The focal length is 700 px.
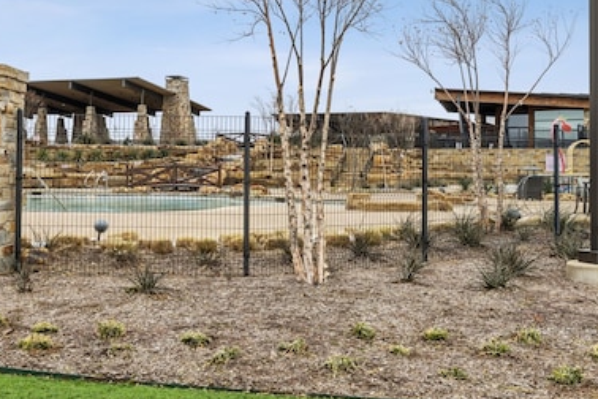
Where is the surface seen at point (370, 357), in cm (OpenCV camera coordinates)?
(55, 120, 547)

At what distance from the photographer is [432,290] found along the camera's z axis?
7834 millimetres

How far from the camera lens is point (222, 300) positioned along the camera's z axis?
7153 millimetres

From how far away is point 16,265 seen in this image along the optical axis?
8778 mm

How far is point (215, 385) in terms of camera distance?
15.7 ft

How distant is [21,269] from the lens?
823 cm

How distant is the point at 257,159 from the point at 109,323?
935 inches

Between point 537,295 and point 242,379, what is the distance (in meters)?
4.09

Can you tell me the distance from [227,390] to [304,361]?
814 millimetres

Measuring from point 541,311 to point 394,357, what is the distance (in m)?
2.24

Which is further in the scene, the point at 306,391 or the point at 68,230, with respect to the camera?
the point at 68,230

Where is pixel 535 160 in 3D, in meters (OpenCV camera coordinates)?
(10.27, -1.70, 31.40)

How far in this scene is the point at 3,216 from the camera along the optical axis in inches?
335

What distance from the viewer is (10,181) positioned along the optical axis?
8.65 m

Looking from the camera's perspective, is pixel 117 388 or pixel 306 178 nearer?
pixel 117 388

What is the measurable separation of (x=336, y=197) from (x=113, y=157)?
402 inches

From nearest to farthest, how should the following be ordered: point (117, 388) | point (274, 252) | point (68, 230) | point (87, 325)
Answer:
point (117, 388), point (87, 325), point (274, 252), point (68, 230)

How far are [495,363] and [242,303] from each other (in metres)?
2.58

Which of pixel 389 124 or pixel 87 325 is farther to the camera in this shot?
pixel 389 124

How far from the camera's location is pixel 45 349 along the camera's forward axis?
5.50 metres

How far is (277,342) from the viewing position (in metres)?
5.72

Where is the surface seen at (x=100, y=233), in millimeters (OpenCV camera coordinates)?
(-3228, 554, 11291)

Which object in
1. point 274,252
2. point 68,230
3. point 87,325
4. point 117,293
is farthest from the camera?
point 68,230
